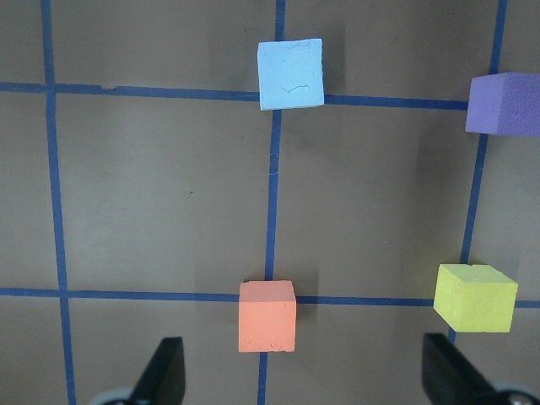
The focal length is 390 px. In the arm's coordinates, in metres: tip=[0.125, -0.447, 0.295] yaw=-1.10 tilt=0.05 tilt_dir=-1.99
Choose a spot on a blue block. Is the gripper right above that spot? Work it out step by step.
Blue block: pixel (289, 63)
Spot straight below the gripper: (274, 213)
Offset right in the image ≈ 0.016 m
Offset up in the image ≈ 0.155 m
Image right, in the arm's axes = (cos(yaw), sin(yaw)) = (cos(-1.10), sin(-1.10)) = (0.454, -0.891)
Image up, in the arm's axes = (-sin(yaw), cos(yaw)) = (0.891, 0.454)
Move = offset right × image right + offset up × image up = 0.016 × (0.454, -0.891) + 0.155 × (0.891, 0.454) = (0.145, 0.056) m
New position = tip + move = (0.125, -0.447) + (0.145, 0.056) = (0.270, -0.391) m
Distance to move = √(0.145² + 0.056²) = 0.155 m
Lined up (within 0.02 m)? 0.155 ≥ 0.02, so no
